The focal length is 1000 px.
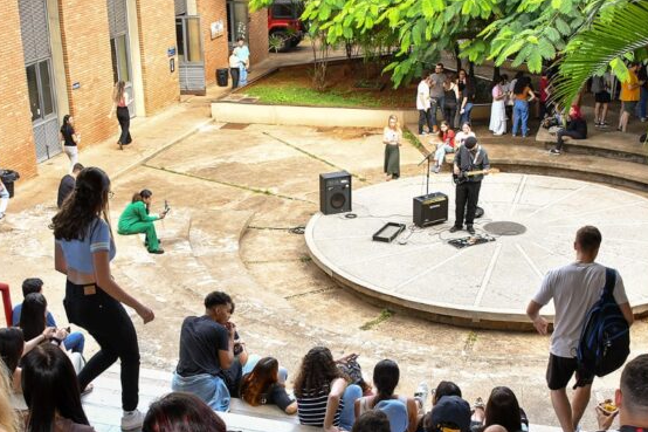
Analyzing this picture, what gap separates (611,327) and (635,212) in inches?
417

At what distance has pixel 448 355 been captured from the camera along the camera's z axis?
514 inches

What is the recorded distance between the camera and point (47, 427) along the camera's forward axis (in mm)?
5043

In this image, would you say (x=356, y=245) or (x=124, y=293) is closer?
(x=124, y=293)

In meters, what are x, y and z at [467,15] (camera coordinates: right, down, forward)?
(3.12, -4.35, 22.13)

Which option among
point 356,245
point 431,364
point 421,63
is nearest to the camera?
point 431,364

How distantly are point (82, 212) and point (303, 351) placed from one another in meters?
6.68

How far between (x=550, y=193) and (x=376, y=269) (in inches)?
196

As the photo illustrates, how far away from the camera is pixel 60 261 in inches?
288

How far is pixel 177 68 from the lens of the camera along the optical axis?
29122 millimetres

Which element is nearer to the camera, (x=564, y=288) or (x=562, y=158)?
(x=564, y=288)

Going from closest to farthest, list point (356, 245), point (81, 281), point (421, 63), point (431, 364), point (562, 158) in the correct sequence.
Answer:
point (81, 281) → point (431, 364) → point (356, 245) → point (562, 158) → point (421, 63)

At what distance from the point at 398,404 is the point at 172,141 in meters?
17.9

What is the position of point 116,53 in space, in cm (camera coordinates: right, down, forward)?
(-545, -426, 2641)

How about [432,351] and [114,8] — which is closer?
[432,351]

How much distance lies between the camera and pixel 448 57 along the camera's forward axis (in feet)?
99.1

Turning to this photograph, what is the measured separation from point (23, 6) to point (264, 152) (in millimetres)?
6243

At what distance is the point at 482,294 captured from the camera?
14.4 m

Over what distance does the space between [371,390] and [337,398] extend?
1075 millimetres

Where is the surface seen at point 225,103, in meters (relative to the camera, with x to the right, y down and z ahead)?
(-2.65, -3.00, 27.00)

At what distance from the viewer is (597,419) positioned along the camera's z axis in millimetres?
10982

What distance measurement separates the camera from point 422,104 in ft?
77.6

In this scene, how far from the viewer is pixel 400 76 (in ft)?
81.3
